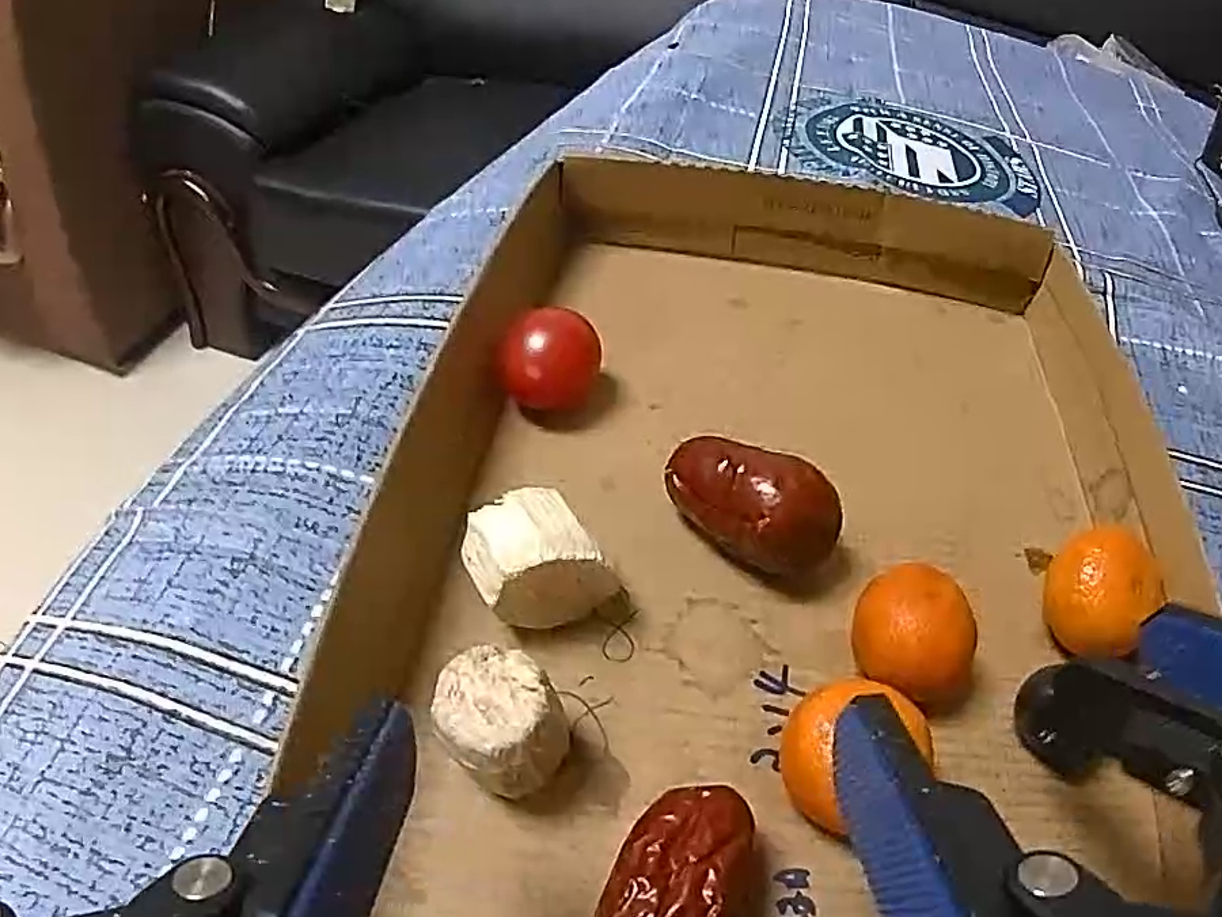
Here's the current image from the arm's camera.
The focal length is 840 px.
### What camera-frame translation would place the cardboard box seen at column 928, row 352 exactly where the wrinkled red date seen at column 679, row 897 is (left/right, up/down, forward/back)? Use cm.
Left 10.1cm, down 12.3cm, back 15.3cm.

### To put the red tomato seen at column 550, row 352 at the wrinkled red date, which way in the frame must it move? Answer with up or down.
Down.

### Is the red tomato seen at column 550, row 352 less broad than 6.1cm?
Yes.

### Horizontal direction for moving the cardboard box seen at column 928, row 352 to the red tomato seen at column 550, row 352? (left/right)
Left.

### Imagine the robot picked up the red tomato seen at column 550, row 352 and placed it at the wrinkled red date. Would it have moved the object closer to the camera or farther from the camera?
Closer.

